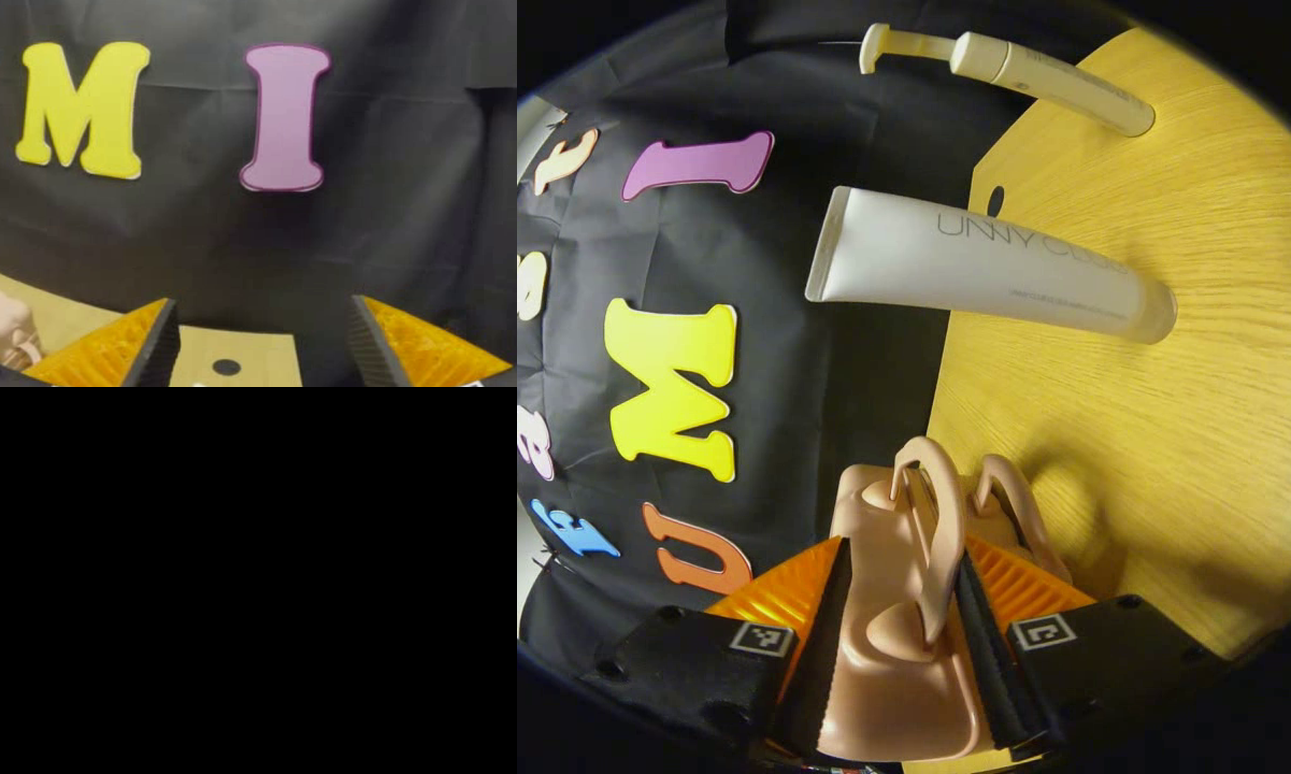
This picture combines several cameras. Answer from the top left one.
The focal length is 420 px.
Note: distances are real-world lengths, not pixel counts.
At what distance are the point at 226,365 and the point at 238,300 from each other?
0.168 m

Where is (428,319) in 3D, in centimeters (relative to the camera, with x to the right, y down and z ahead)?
(39.0, 35.3, 83.8)

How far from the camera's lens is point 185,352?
744mm

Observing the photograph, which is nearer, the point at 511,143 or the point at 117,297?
the point at 511,143

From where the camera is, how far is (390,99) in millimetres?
754

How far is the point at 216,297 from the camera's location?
0.828 meters

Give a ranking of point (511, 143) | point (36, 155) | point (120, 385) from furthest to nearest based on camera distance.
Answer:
point (36, 155)
point (511, 143)
point (120, 385)

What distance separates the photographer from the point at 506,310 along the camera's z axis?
0.667 metres

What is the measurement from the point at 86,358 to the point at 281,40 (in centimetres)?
73.5

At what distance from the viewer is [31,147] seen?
2.609 ft

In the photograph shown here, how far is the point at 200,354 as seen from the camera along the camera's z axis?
744mm

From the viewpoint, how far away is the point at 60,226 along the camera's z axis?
81.9cm

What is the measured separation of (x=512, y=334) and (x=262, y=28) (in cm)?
87.1

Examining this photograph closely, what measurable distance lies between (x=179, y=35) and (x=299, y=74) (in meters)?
0.263

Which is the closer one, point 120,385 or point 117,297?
point 120,385

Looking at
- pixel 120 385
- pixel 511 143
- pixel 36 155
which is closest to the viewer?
pixel 120 385

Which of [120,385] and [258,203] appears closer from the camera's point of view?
[120,385]

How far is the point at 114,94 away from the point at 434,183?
27.49 inches

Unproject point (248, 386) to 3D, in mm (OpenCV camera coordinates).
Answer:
(-21, 408, 654)

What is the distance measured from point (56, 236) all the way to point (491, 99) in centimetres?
103.8

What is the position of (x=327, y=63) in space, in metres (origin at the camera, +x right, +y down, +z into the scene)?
(0.132, -0.279, 0.710)

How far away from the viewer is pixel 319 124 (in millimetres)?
736

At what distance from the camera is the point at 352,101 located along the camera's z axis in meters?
0.739
